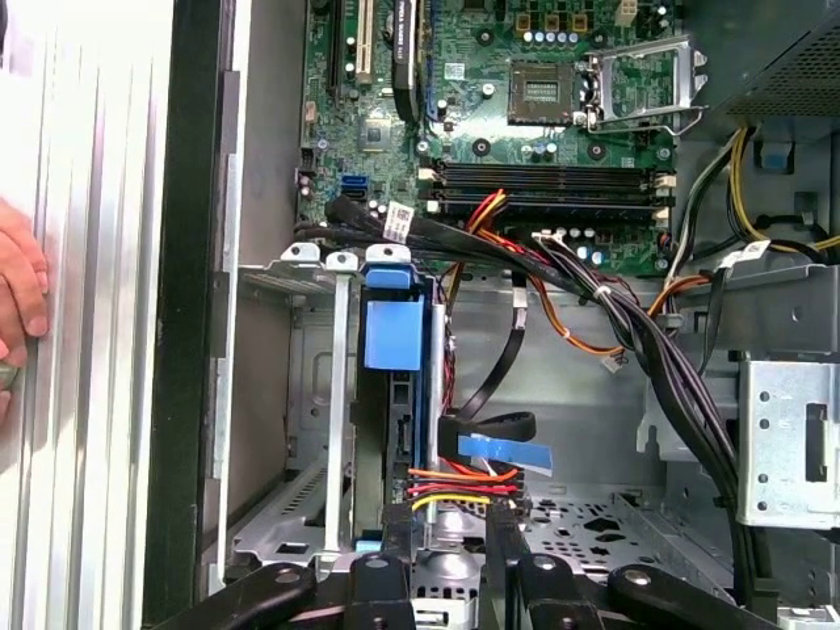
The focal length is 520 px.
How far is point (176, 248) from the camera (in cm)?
18.8
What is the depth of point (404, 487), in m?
0.195
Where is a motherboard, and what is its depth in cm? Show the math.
Position in the image: (441, 104)
Endpoints: (302, 126), (672, 138)
Size in the image = √((672 - 302)² + (138 - 126)²) = 370 px
True size ≈ 24.2 cm
Depth = focal length × true size / size in the image = 520 × 24.2 / 370 = 34.0 cm
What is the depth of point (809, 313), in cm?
20.7
